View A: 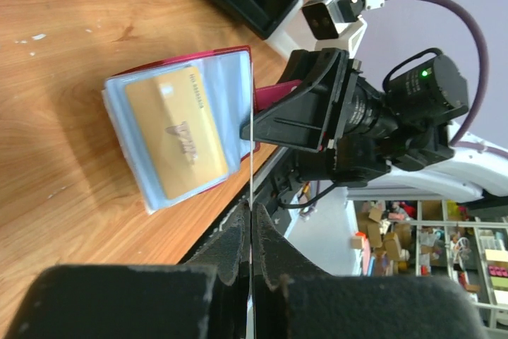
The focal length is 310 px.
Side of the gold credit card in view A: left.
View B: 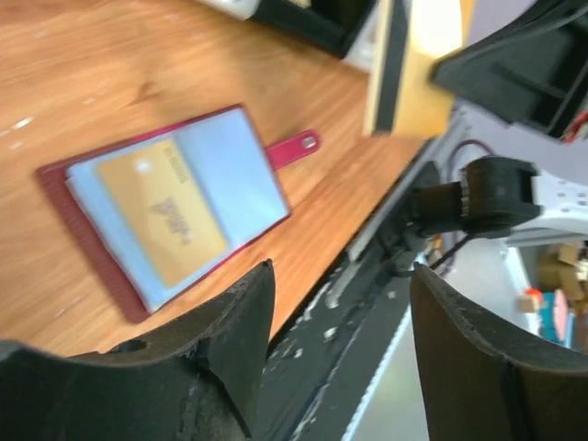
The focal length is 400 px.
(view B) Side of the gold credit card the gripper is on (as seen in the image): right
